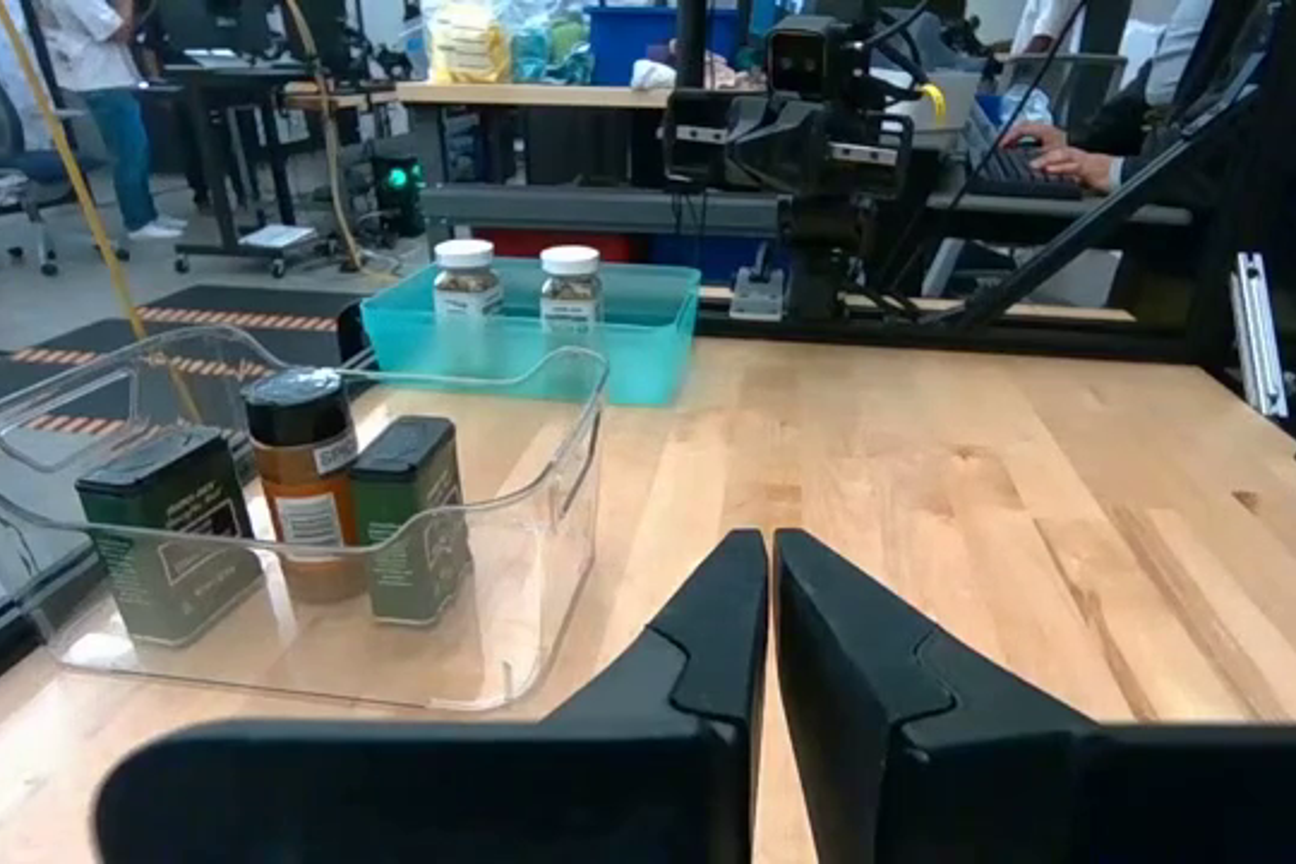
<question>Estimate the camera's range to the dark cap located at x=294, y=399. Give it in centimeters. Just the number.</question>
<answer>34.6</answer>
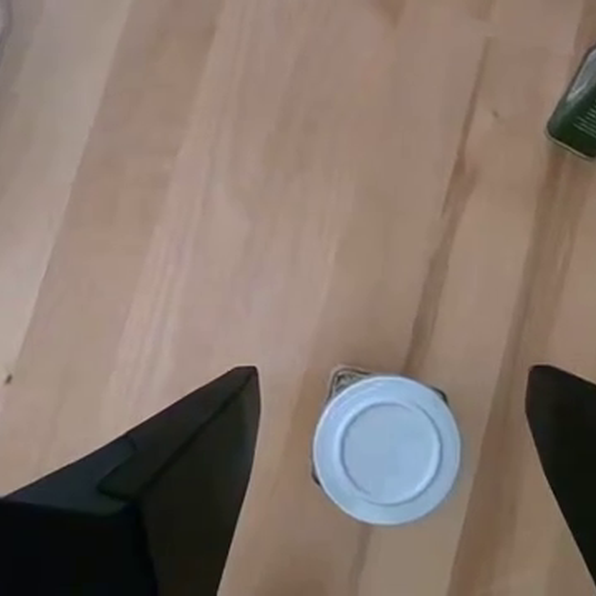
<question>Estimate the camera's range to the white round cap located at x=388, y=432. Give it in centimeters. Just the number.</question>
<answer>16.0</answer>
